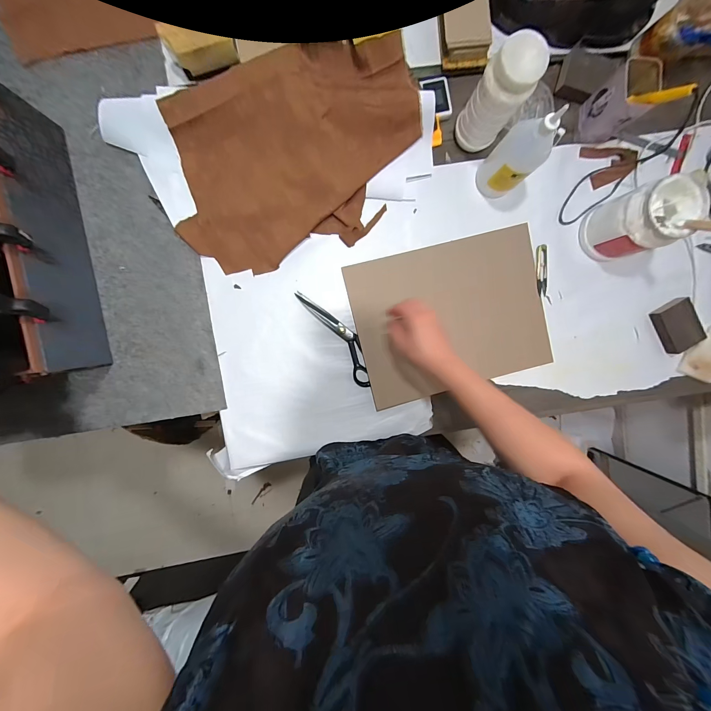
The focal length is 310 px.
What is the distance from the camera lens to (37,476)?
1.316 metres

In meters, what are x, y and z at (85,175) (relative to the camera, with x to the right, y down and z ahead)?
(-0.526, -0.350, 0.600)

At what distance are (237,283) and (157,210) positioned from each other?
203 millimetres

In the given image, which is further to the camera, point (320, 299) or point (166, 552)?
point (166, 552)

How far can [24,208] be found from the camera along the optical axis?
1.600 feet

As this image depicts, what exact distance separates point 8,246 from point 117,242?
0.171 m

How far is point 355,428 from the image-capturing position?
0.663 metres

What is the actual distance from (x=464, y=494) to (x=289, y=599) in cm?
14.5

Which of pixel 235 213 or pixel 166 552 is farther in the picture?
pixel 166 552

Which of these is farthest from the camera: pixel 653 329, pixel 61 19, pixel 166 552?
pixel 166 552

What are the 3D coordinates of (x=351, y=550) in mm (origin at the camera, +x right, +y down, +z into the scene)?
(-3, 136, 215)

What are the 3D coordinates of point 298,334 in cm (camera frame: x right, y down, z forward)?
(-12.0, -4.3, 64.4)

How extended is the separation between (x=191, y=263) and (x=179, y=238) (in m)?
0.052

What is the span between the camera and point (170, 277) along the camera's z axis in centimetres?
62.2

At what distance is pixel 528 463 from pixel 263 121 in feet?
2.365

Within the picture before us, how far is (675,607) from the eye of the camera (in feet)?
0.545

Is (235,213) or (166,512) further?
(166,512)

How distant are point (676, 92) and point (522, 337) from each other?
46.3cm

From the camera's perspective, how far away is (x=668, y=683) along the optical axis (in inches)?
5.36

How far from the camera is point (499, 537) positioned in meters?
0.193

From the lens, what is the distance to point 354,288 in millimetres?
649

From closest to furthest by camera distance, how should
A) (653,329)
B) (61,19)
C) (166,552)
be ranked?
1. (61,19)
2. (653,329)
3. (166,552)

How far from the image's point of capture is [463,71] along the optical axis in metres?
0.617
